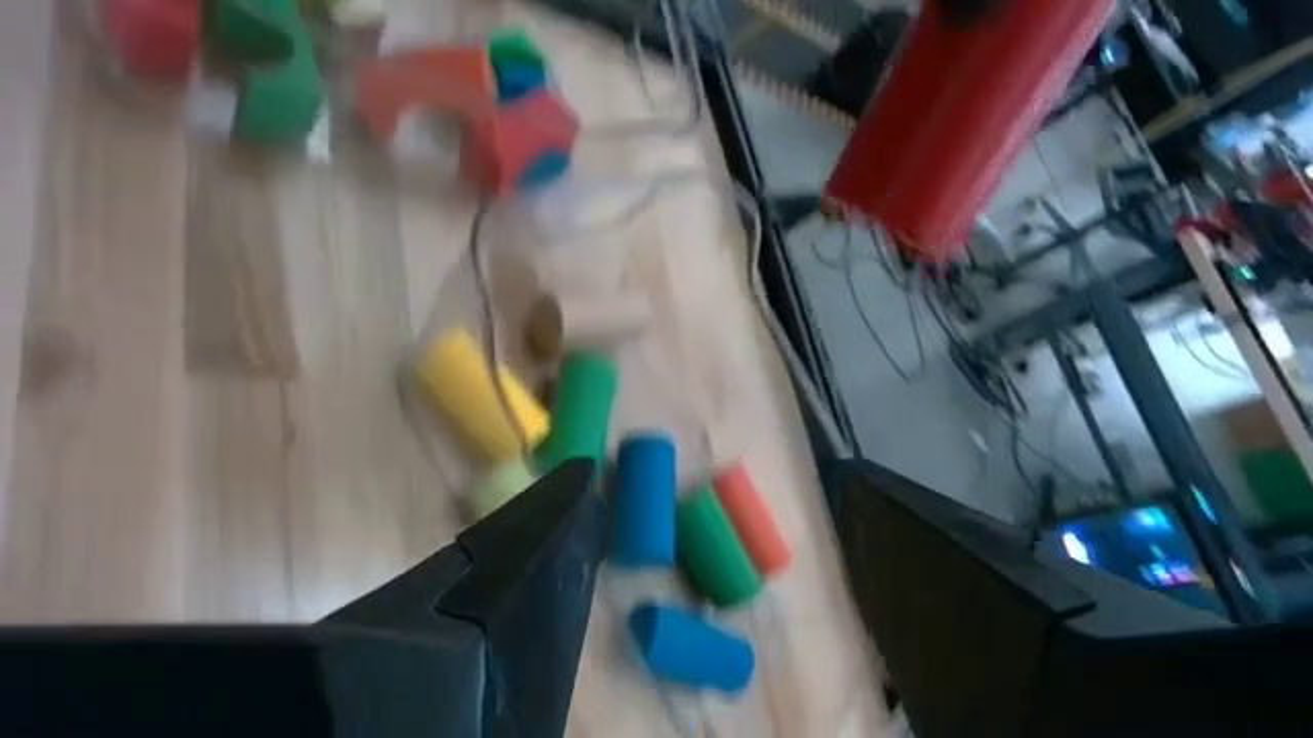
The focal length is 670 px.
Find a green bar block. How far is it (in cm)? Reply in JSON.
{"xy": [719, 566], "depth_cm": 33.5}
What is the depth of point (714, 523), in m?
0.340
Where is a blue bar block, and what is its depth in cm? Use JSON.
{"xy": [700, 657], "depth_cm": 31.3}
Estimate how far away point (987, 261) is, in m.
3.116
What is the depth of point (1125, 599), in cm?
6.3
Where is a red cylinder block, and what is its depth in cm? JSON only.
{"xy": [969, 93], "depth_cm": 10.7}
